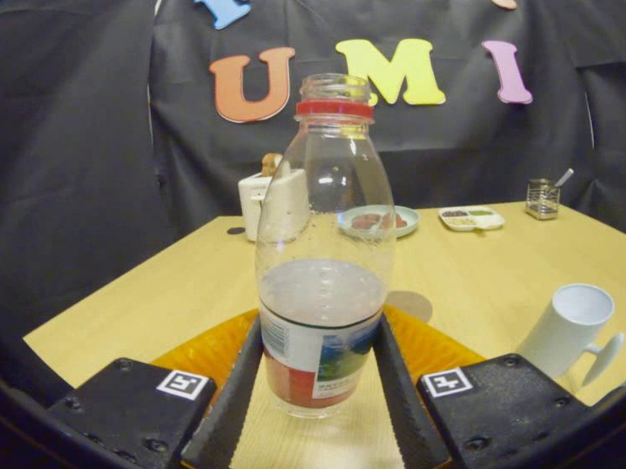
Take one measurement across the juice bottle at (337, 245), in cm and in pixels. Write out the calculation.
Physical span ~ 5.5 cm
Edge pixels: (257, 243), (394, 248)
Span in the image = sqrt((394 - 257)**2 + (248 - 243)**2) = 137 px
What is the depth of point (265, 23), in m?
0.823
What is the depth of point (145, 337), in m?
0.281
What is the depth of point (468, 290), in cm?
32.6
